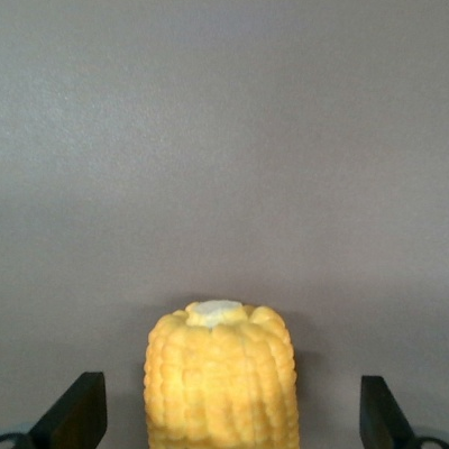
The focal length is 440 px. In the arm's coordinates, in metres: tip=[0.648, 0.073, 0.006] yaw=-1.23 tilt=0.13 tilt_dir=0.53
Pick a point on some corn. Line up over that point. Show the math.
Corn: at (221, 406)
Going straight down, the gripper lands at: (236, 385)
Error right in the picture ≈ -0.001 m
Error up in the picture ≈ 0.006 m, after correcting for the viewing angle (in raw pixels, the point is below the landing spot)
Picture right, in the arm's axes = (cos(yaw), sin(yaw)) = (cos(-1.23), sin(-1.23)) = (0.334, -0.942)
Picture up, in the arm's axes = (-sin(yaw), cos(yaw)) = (0.942, 0.334)
Move = error right × picture right + error up × picture up = -0.001 × (0.334, -0.942) + 0.006 × (0.942, 0.334) = (0.005, 0.003) m
Goal = tip + move = (0.648, 0.073) + (0.005, 0.003) = (0.653, 0.076) m
Length of the move = √(0.005² + 0.003²) = 0.006 m
Lined up already (within 0.02 m)? 0.006 < 0.02, so yes
